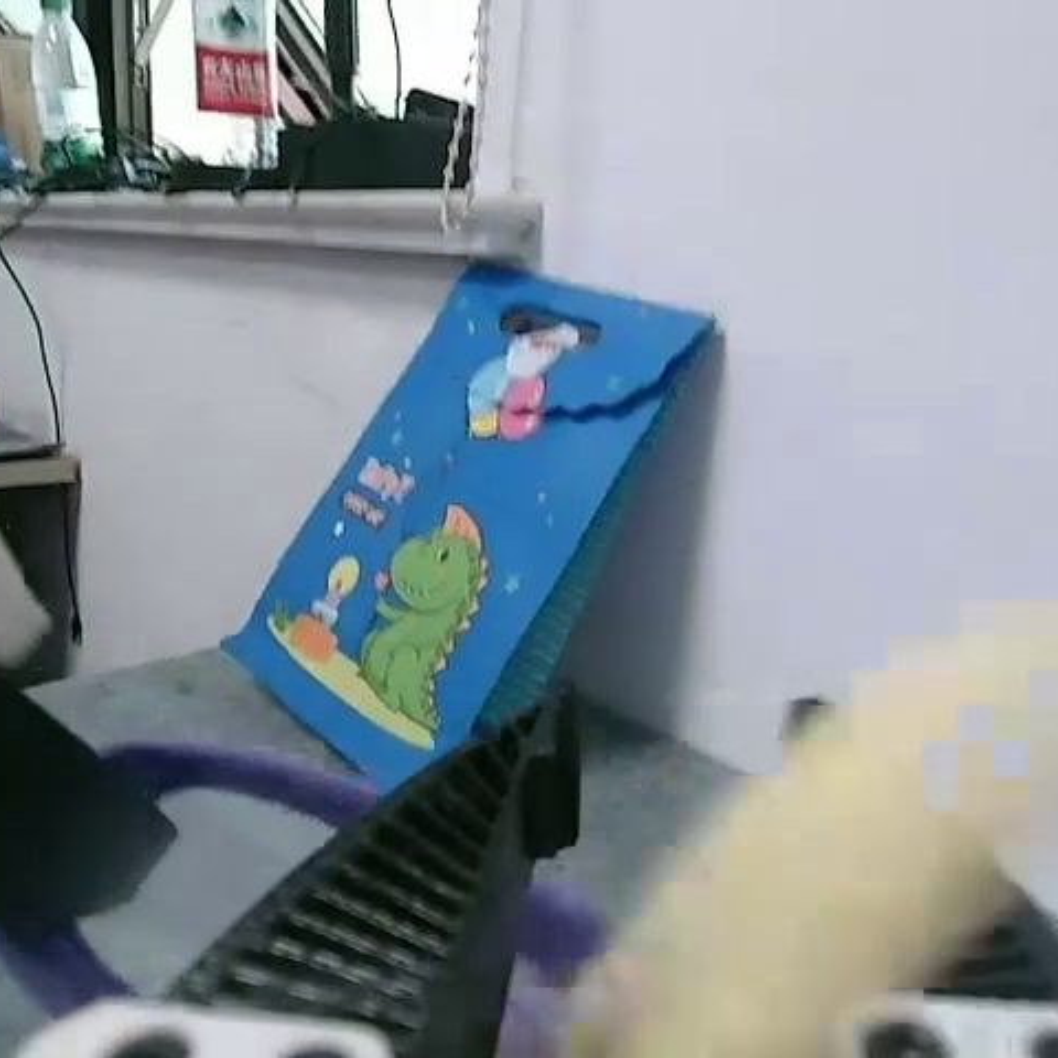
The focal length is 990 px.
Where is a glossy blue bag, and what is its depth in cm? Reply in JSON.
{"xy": [490, 552], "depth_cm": 47.7}
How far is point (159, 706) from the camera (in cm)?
51.6
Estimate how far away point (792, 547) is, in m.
0.471
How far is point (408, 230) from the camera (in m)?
0.603
